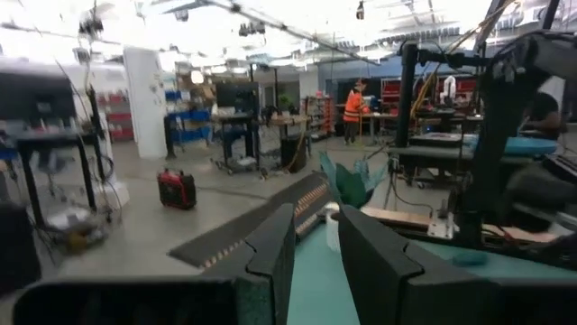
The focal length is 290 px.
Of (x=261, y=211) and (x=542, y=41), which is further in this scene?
(x=261, y=211)

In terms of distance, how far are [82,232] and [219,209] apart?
1.204 m

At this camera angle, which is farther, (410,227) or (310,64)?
(310,64)

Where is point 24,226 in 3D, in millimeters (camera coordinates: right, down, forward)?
(-1699, 385, 1842)

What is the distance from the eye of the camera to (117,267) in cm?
211.4

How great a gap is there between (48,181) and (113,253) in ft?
4.746

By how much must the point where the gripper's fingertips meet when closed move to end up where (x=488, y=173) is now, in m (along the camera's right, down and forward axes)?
(0.378, -0.003, 0.461)

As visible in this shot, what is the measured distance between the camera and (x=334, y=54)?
5.412 metres

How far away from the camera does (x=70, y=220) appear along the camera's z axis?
102.12 inches

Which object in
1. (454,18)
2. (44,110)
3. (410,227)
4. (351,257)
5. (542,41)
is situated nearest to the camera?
(351,257)

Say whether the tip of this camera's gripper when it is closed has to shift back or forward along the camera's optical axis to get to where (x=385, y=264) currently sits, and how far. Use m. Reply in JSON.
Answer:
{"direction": "back", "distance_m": 0.042}

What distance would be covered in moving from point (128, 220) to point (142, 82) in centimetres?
262.4

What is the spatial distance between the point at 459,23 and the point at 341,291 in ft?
19.411

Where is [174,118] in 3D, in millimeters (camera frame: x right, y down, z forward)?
(-2007, -806, 5001)

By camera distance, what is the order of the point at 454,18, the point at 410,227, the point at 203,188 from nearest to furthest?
the point at 410,227, the point at 203,188, the point at 454,18

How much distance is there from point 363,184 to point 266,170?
3.523 m

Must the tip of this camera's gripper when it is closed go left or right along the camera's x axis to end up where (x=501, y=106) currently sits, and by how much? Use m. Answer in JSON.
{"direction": "right", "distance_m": 0.360}

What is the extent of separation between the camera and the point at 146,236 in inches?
101.51

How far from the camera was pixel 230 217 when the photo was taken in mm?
2813

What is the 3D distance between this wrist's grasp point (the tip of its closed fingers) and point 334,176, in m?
0.545

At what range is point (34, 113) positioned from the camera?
2.329 meters

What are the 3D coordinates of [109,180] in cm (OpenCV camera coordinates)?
(-190.3, 15.0, 303.4)

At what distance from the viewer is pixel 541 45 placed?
376mm

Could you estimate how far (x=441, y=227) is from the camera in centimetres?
66.9

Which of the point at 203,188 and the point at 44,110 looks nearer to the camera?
the point at 44,110

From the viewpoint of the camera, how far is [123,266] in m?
2.123

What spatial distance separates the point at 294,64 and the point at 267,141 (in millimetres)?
1555
